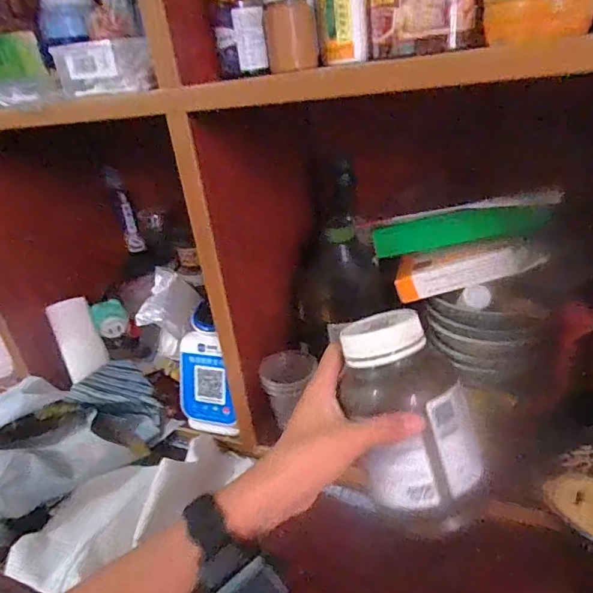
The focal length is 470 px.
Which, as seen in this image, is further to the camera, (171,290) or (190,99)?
(171,290)

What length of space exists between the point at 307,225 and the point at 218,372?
0.216 m

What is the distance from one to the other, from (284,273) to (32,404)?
0.361 meters

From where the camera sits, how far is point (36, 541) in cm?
48.4

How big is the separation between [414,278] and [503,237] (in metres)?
0.109

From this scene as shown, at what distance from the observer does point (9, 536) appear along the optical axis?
491 mm

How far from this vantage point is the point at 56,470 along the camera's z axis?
20.53 inches

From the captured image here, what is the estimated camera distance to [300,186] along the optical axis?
0.581 meters

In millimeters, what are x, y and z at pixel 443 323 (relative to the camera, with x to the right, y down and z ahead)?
(171, 32, 540)

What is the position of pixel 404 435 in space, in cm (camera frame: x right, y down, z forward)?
(7.8, 10.1, 33.7)

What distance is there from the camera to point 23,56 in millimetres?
571

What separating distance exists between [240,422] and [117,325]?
29.0 cm

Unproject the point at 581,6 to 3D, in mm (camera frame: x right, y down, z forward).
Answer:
(171, -174, 280)

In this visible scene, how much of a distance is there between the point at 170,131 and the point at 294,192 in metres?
0.217

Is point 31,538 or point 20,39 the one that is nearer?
point 31,538

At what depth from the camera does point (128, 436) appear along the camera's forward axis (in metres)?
0.590

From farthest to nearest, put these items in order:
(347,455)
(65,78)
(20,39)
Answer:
(20,39) → (65,78) → (347,455)

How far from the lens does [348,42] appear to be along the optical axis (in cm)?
37.7

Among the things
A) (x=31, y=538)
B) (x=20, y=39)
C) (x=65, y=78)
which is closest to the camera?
(x=65, y=78)

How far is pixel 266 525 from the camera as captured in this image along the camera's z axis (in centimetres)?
34.4

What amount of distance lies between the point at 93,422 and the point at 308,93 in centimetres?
46.9

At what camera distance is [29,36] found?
1.894ft

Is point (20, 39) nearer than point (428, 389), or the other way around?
point (428, 389)
